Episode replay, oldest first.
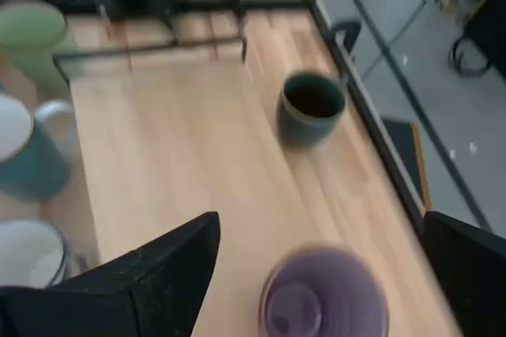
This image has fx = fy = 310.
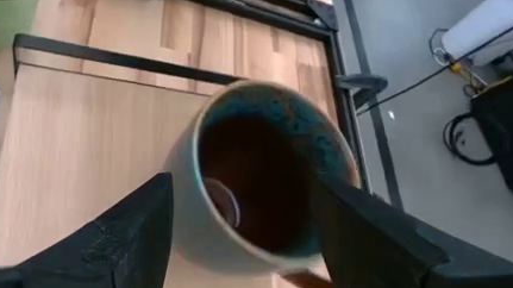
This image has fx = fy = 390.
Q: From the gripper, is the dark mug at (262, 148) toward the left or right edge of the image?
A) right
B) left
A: A
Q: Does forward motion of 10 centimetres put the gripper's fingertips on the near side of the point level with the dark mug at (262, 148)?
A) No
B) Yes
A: B
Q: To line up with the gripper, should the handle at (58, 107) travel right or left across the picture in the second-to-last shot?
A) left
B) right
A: B
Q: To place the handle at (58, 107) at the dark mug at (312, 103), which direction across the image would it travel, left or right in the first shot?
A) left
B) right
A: B
